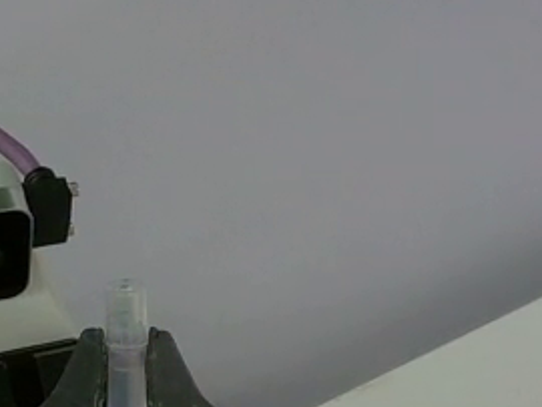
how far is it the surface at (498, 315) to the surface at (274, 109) In the real scene, the surface at (498, 315) and the surface at (274, 109) are separated by 31.3 centimetres, point to point.
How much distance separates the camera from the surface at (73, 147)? From the lens, the surface at (73, 147) is about 65.7 centimetres away.
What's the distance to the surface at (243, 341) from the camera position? From the viewpoint of this photo, the surface at (243, 341) is 75.0 centimetres away.
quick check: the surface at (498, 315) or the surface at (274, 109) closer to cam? Of the surface at (498, 315) and the surface at (274, 109), the one in front from the camera's view is the surface at (274, 109).
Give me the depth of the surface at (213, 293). From where the picture was taken, the surface at (213, 293) is about 72.8 centimetres away.
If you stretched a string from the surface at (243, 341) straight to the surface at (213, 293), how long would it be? Measured point to point, the surface at (243, 341) and the surface at (213, 293) are 6.0 centimetres apart.
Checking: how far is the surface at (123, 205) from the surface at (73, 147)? The Euclidean distance from the surface at (123, 205) to the surface at (73, 147) measures 6.8 centimetres.
